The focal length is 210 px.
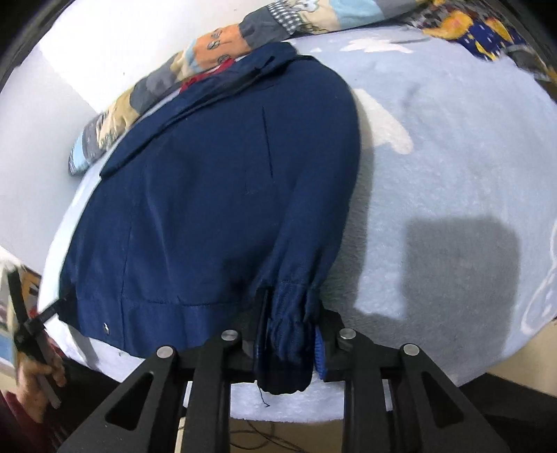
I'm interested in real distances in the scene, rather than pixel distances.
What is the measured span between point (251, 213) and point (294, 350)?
3.83 inches

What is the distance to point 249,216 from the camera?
0.149 metres

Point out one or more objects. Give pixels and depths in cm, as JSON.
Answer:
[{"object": "gathered sleeve cuff", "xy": [287, 348], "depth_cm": 8.2}]

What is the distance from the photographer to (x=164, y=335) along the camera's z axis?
145 millimetres

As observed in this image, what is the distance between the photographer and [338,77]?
0.181m

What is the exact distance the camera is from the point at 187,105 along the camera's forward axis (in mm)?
285

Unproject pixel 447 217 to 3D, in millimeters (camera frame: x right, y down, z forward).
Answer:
(100, -13, 102)

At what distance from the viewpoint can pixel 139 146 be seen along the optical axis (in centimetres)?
29.7

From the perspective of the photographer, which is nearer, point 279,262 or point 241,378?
point 241,378

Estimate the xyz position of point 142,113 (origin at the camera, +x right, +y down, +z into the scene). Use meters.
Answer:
(-0.534, -0.479, 0.584)

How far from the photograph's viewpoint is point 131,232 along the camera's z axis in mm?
203

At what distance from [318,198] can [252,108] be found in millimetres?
156

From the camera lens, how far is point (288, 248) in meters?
0.119

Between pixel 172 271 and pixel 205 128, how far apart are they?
0.173 metres

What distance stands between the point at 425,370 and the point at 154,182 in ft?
0.892

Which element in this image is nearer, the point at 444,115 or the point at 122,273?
the point at 444,115

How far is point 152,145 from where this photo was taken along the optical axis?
0.271 metres
